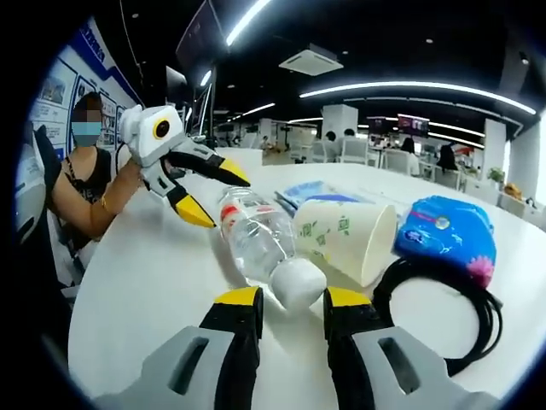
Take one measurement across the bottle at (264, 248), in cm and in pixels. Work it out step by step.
True size ≈ 5.4 cm
Edge pixels: (236, 266), (293, 232)
Size in pixels = √((293 − 236)² + (266 − 232)²) = 66 px
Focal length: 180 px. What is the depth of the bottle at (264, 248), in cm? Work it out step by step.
Distance = focal length × true size / size in pixels = 180 × 5.4 / 66 = 14.7 cm
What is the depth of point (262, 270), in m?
0.127
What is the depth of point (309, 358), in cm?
8.4
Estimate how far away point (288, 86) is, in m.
4.229
